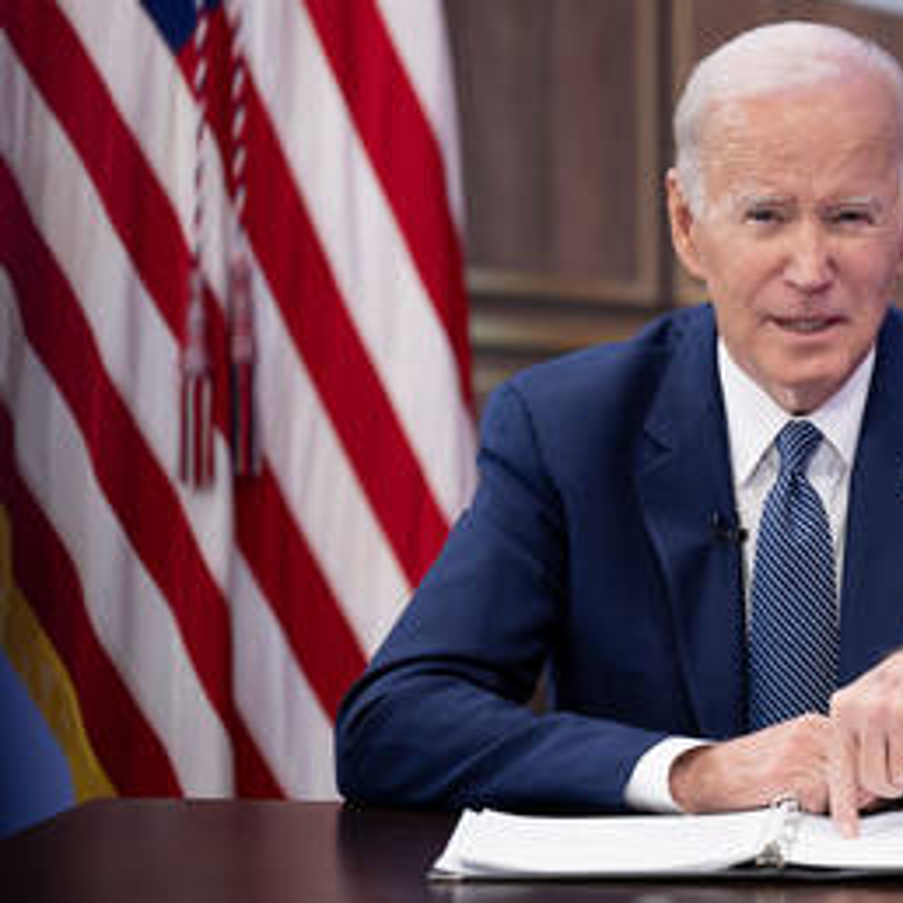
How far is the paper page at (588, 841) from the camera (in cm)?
424.0
